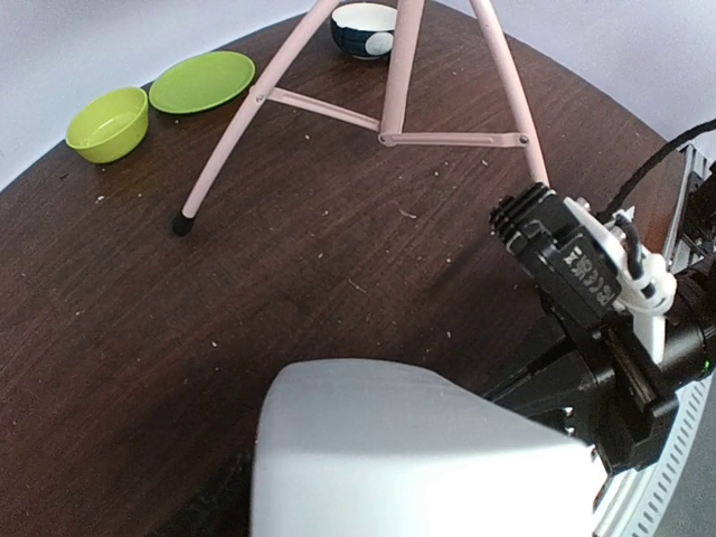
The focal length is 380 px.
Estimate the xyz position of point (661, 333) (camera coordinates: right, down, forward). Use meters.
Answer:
(0.124, 0.023, 0.124)

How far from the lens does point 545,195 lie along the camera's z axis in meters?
0.108

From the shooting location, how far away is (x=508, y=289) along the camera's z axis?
335 mm

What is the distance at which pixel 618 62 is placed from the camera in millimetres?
523

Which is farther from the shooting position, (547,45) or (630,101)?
(547,45)

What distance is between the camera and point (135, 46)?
413 millimetres

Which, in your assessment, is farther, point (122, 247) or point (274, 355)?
point (122, 247)

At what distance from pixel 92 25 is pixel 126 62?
3.42 inches

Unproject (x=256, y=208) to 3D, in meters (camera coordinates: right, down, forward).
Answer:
(-0.109, -0.070, 0.355)

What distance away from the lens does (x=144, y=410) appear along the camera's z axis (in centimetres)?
25.7

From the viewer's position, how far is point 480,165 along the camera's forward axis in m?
0.409

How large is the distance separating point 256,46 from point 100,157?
311 millimetres

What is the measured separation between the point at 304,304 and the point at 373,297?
0.191 feet

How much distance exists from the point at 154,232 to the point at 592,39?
0.790m

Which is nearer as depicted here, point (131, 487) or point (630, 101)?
point (131, 487)

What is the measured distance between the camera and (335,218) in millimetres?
356

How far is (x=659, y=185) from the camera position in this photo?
44.2cm

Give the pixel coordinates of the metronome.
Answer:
[414, 460]
